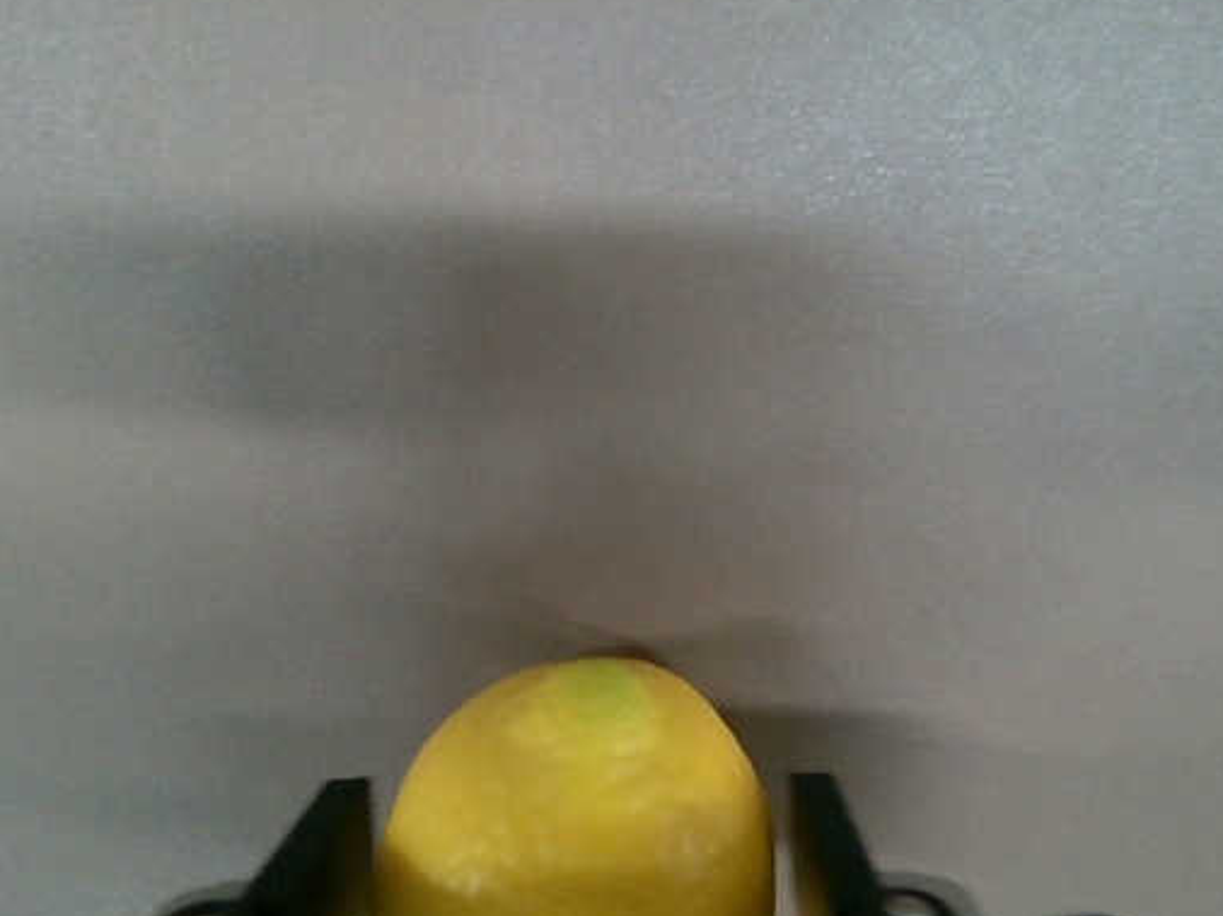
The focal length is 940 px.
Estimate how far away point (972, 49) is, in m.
0.13
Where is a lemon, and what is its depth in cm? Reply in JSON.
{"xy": [574, 878], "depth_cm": 12.4}
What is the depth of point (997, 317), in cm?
14.3
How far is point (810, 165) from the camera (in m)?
0.14
